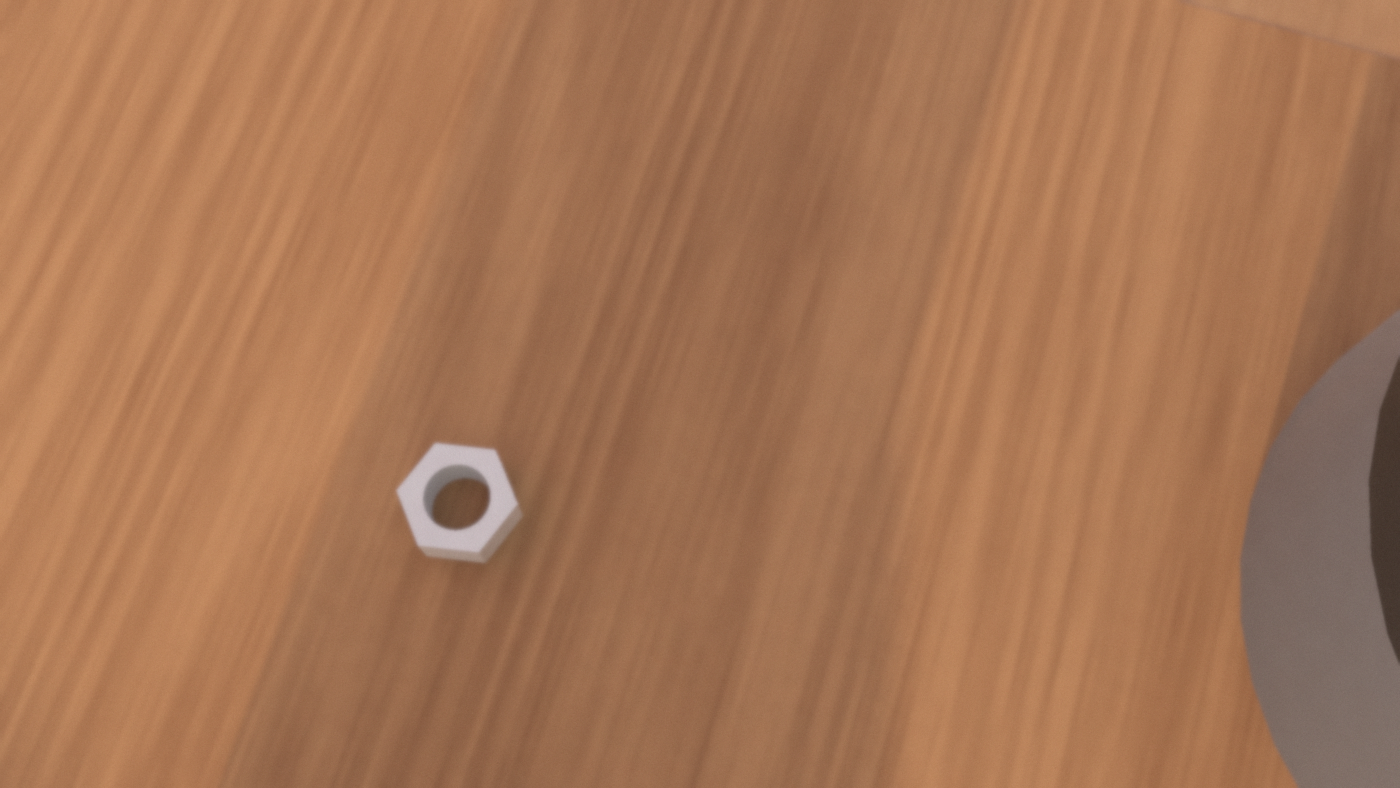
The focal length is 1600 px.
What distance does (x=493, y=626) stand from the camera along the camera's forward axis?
19.6 cm

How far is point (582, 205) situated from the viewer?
21.2 centimetres

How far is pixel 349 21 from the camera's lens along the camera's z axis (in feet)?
0.723

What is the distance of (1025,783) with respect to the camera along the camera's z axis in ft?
0.625

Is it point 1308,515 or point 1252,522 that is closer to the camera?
point 1308,515

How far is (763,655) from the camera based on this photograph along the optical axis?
0.640 ft

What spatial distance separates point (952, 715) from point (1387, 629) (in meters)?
0.055

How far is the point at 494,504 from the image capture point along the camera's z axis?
0.635 feet

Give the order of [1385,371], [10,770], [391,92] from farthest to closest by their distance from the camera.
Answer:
[391,92] → [10,770] → [1385,371]

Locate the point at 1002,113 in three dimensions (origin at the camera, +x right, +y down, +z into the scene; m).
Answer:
(0.041, -0.038, 0.216)

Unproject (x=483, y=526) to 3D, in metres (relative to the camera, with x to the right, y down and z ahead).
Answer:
(-0.026, 0.016, 0.193)

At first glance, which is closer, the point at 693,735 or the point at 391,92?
the point at 693,735

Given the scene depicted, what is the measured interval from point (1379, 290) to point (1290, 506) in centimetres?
4.2

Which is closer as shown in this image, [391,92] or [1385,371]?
[1385,371]

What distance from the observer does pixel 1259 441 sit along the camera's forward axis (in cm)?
20.3

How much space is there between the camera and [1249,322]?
0.208 metres

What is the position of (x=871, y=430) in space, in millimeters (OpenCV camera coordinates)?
(22, 5, 203)

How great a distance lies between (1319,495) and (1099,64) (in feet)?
0.238

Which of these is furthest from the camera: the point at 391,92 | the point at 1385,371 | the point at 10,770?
the point at 391,92

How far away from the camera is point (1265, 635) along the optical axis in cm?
18.8

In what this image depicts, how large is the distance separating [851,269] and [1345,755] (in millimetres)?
83

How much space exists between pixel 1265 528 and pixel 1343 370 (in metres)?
0.021

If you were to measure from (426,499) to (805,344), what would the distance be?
5.2cm
